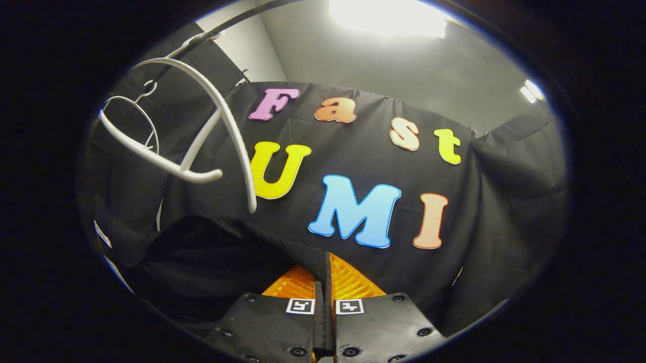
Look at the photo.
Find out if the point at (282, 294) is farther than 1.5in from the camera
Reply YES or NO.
YES
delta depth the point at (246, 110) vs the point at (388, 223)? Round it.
11in
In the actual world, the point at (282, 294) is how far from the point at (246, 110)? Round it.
45in
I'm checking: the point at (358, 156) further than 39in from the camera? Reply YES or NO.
NO
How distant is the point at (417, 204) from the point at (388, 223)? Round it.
6in
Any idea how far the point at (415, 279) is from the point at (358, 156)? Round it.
27in
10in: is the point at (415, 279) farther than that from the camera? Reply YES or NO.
YES
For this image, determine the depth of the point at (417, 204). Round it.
24in
